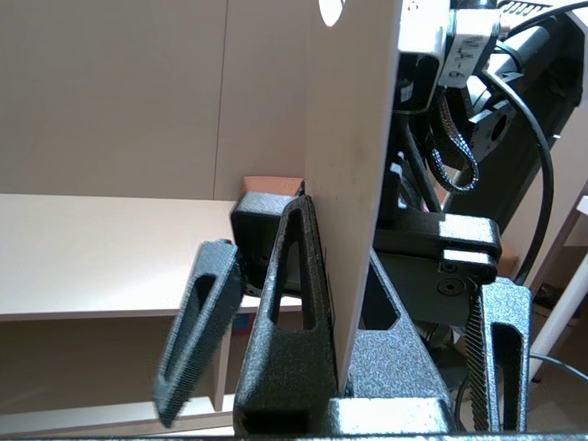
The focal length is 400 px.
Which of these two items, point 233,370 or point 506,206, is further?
point 233,370

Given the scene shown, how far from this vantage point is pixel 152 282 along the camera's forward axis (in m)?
0.877

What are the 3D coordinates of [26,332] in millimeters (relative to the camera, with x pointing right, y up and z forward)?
(-757, -317, 1083)

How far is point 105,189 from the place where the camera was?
1.111 m

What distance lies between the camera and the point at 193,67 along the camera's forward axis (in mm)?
1024

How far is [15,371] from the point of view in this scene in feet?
3.219

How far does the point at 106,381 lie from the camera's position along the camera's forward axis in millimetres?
1024

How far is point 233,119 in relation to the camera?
113.6 cm

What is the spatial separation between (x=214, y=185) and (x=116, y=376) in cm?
60.2

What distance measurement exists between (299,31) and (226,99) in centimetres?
26.5

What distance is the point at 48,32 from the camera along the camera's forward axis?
0.876 meters

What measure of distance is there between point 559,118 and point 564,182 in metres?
0.674

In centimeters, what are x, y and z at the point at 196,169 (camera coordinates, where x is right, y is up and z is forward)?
(-29.2, 15.2, 117.9)

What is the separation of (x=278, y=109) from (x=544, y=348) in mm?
974

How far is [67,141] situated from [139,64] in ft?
0.905

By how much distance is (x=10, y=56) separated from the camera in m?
0.874

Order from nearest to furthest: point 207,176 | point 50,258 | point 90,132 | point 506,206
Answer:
point 506,206 → point 50,258 → point 90,132 → point 207,176

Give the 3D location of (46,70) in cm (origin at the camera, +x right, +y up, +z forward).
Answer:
(-58.2, 35.2, 91.3)

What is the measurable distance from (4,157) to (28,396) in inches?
23.41

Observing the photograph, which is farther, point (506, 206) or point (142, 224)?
point (142, 224)

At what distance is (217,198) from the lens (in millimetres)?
1253

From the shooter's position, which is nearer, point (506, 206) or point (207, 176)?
point (506, 206)

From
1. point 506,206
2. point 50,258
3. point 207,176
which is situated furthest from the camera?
point 207,176
